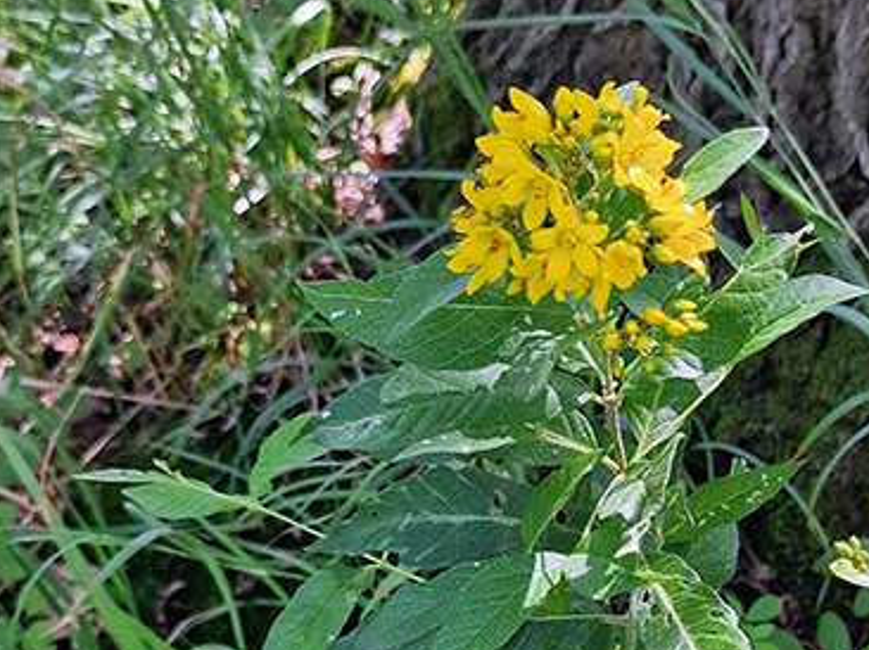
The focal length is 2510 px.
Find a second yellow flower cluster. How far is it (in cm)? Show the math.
Location: (578, 200)
Edge pixels: (457, 214), (701, 202)
Size in the image = √((701 - 457)² + (214 - 202)²) = 244 px
Real size ≈ 8.4 cm
Depth = focal length × real size / size in the image = 2510 × 8.4 / 244 = 86.4 cm
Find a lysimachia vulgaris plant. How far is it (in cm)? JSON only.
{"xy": [561, 561], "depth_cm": 88.8}
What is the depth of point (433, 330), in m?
0.89
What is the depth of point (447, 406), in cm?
89.8
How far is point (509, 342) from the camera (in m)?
0.90
